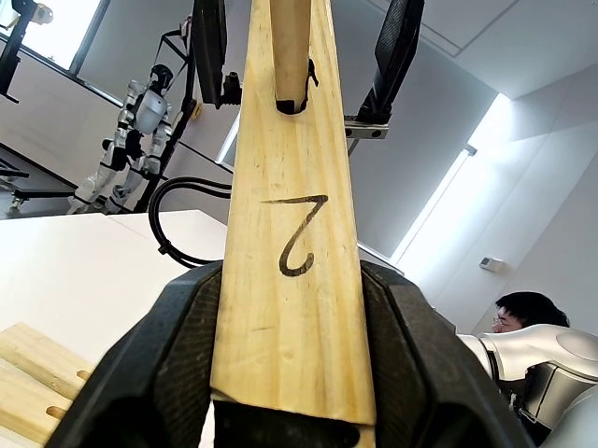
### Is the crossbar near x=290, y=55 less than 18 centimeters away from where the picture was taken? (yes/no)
yes

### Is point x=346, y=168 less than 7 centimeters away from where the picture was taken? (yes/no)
no

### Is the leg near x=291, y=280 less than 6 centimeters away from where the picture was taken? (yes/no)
no

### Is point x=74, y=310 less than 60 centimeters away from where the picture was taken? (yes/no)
yes

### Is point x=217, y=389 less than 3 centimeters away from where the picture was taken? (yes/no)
no

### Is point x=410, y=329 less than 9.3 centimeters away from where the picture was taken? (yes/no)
yes

